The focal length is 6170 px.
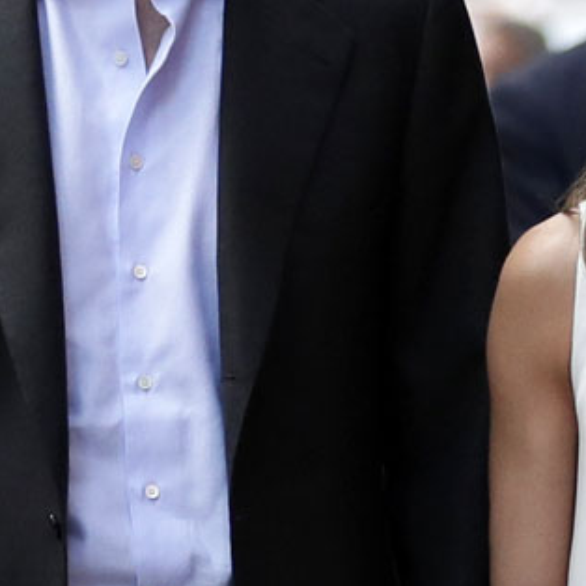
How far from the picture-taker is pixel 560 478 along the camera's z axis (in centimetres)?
793

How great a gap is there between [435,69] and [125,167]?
537 mm

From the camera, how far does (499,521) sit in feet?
26.4

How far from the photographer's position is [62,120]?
823cm

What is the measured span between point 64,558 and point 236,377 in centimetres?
32

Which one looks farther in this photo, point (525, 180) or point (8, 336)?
point (525, 180)

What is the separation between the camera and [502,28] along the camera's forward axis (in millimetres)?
24674

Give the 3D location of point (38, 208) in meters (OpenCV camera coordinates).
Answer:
(-0.33, -0.11, 8.00)

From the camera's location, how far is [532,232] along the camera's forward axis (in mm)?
8168

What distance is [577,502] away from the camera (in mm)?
7918

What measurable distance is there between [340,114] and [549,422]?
2.08ft

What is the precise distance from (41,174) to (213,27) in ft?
1.56

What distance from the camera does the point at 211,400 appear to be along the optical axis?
7973 mm

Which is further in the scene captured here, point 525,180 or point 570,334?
point 525,180

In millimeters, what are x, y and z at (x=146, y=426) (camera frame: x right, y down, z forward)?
(-188, 171, 7936)

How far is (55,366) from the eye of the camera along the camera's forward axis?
789 cm

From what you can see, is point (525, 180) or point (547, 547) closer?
point (547, 547)

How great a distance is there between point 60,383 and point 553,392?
0.63 meters

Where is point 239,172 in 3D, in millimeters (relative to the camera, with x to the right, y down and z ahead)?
(-70, -158, 8110)

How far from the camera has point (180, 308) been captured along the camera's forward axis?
26.2 feet

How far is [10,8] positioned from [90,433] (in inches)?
25.5
